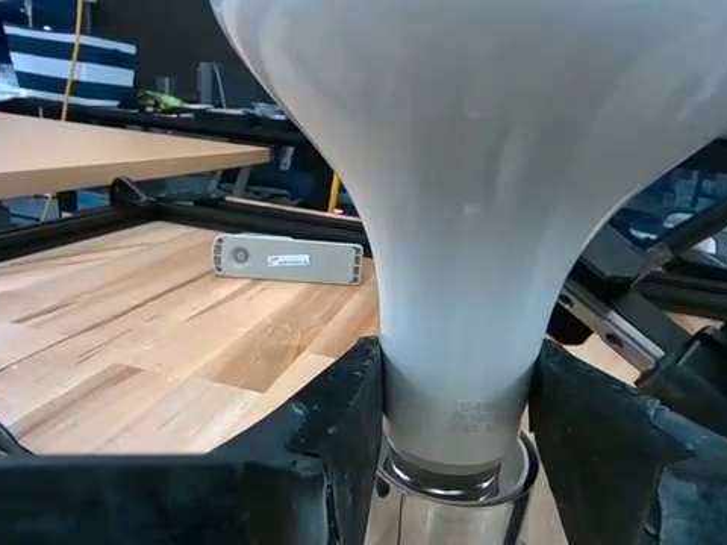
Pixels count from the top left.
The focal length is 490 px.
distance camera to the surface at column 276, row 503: 4.5 centimetres
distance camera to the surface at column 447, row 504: 10.0 centimetres
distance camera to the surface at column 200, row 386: 25.1 centimetres
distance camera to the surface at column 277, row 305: 36.1 centimetres
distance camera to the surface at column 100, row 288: 36.4 centimetres
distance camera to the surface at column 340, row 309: 36.5 centimetres
